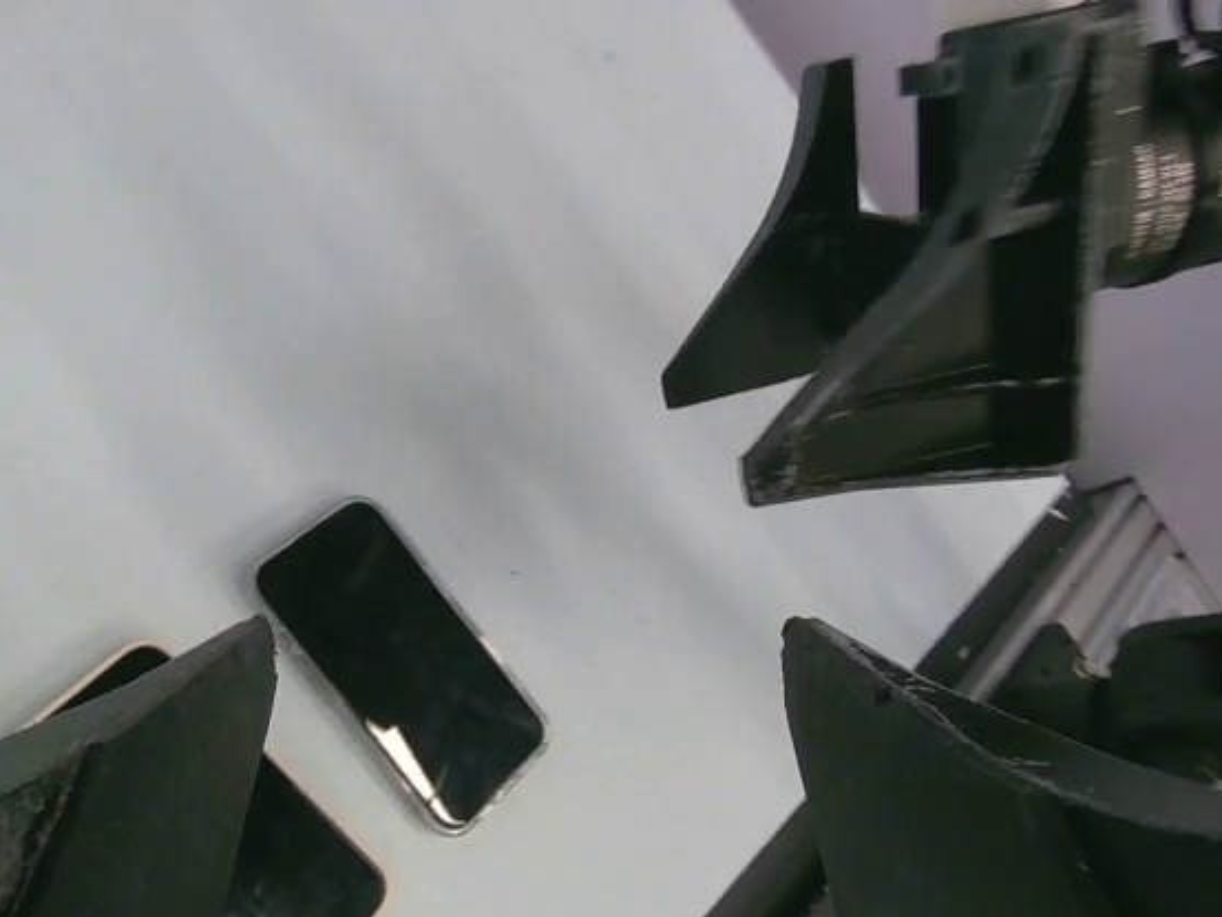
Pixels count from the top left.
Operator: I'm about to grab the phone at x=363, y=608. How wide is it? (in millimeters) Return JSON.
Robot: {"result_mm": 70}
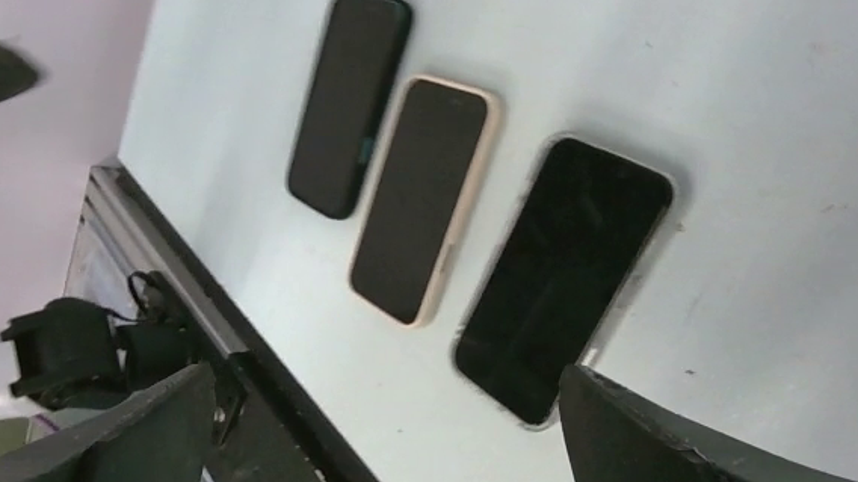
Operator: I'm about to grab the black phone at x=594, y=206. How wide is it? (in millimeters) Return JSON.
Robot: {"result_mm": 66}
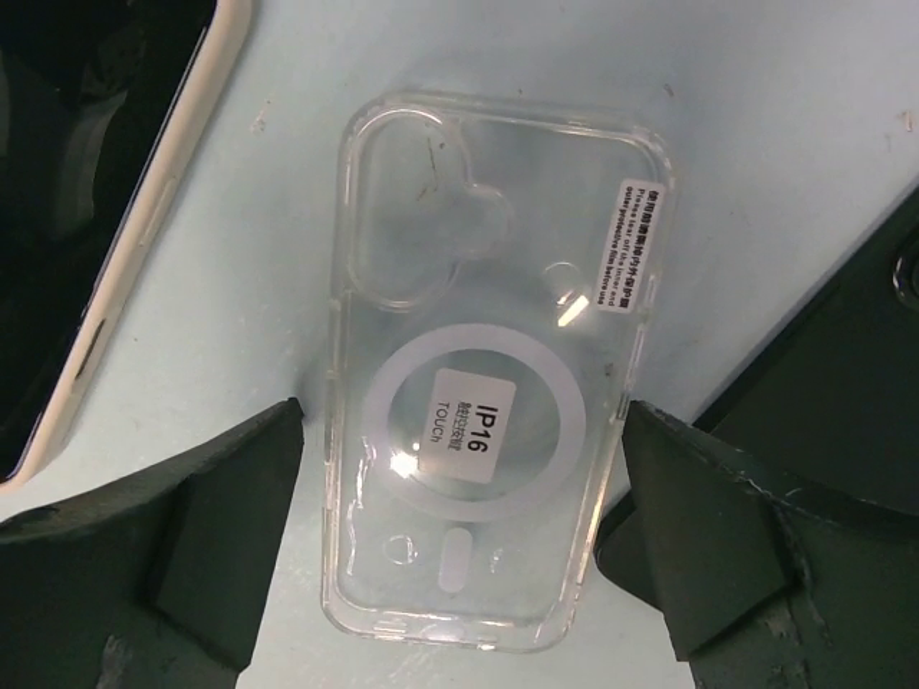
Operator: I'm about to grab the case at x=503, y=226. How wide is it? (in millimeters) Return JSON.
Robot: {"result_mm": 77}
